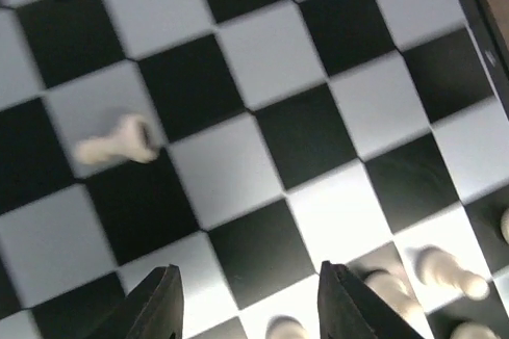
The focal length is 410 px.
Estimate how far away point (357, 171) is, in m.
0.152
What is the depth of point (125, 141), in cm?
12.7
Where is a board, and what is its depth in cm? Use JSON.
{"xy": [305, 53], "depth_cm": 15.2}
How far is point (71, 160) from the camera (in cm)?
13.8
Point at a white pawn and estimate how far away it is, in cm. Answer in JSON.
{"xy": [439, 269], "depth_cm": 14.6}
